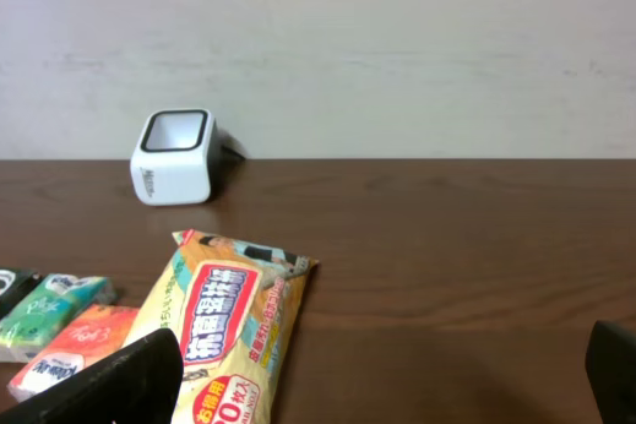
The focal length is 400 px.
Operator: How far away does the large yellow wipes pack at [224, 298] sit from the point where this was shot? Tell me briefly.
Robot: Roughly 10.8 in from the viewpoint.
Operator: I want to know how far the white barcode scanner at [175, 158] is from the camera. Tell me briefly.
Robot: Maybe 18.2 in.
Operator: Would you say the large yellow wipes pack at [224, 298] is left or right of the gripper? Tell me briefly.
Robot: Easy: left.
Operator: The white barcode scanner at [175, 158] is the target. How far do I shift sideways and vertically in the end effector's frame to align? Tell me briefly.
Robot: Shift 9.4 in left and 2.2 in down.
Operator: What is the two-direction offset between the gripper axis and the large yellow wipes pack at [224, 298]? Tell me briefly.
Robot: Move the gripper 4.2 in left and 3.6 in down.
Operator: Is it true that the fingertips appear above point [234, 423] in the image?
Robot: Yes.
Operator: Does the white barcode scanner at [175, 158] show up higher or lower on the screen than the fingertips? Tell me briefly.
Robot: The white barcode scanner at [175, 158] is higher in the image.
